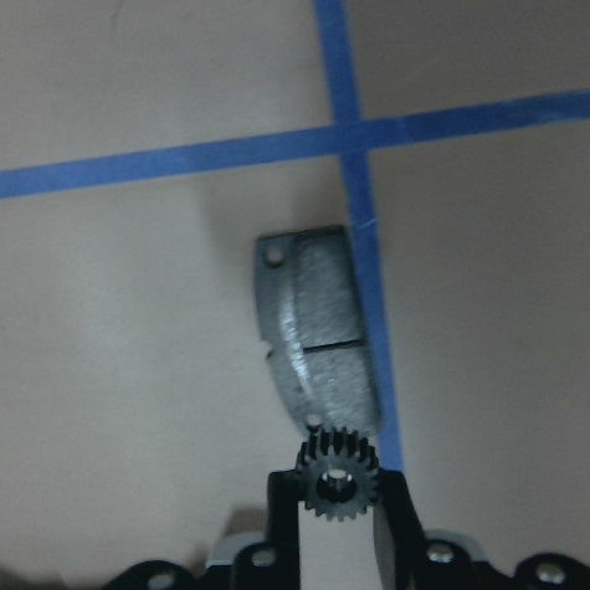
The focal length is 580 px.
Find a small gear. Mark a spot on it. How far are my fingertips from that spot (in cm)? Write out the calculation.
Where the fingertips would meet: at (334, 506), depth: about 16.0 cm
Small gear: at (338, 460), depth: about 14.7 cm
Ahead = object depth - fingertip depth = 14.7 - 16.0 = -1.3 cm
Right of the fingertips: about 0.0 cm
Down from the fingertips: about -1.7 cm
Total distance = sqrt(ahead^2 + right^2 + down^2) = sqrt((-1.3)^2 + 0.0^2 + (-1.7)^2) = 2.1 cm
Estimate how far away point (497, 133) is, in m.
0.202
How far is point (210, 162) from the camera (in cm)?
20.7
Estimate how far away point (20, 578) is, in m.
0.281
